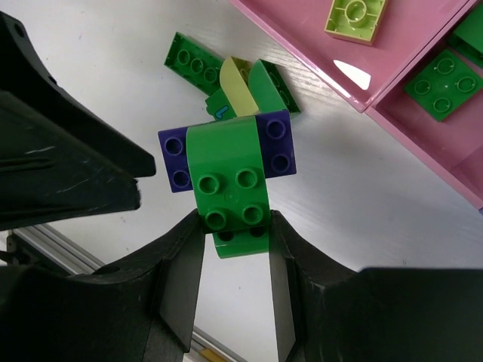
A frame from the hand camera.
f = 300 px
(1) Suppose a toy car drives from the green brick at <447, 83> straight to the photo's left side. Does it have to cross the middle of the photo?
Solution: yes
(2) Which way should the camera turn, right or left, for the green brick at <447, 83> to still be visible after whatever is at the centre of the current view has left the frame?
Solution: right
(3) Would tapping the pink bin at <370, 75> from the right move it closer to the middle of the image?
Solution: yes
